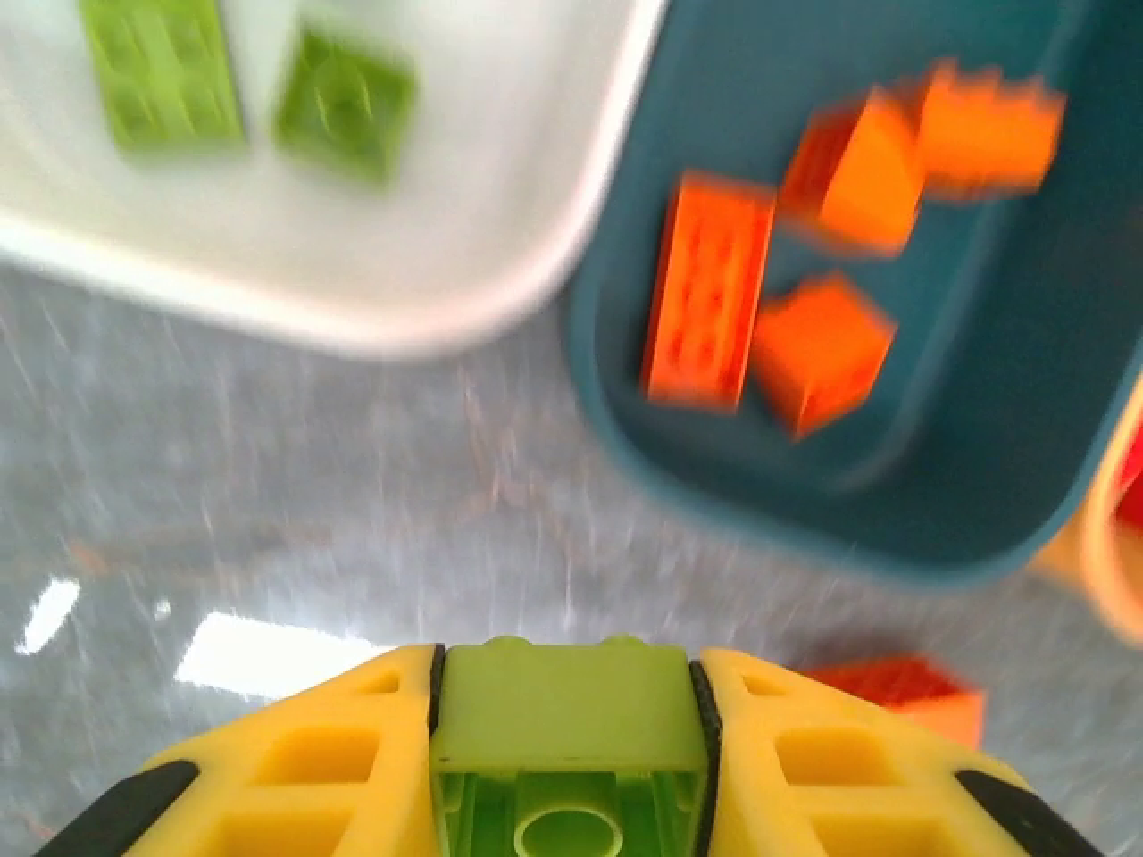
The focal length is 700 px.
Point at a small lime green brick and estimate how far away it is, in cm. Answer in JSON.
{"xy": [347, 106], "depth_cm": 17.9}
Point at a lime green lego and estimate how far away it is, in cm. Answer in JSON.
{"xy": [568, 750], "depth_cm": 7.4}
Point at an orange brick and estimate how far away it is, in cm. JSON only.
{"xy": [720, 218], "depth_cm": 21.7}
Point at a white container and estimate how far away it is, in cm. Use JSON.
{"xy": [256, 241], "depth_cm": 19.7}
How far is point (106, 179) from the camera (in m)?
0.186
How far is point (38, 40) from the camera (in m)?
0.178
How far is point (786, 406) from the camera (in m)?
0.231
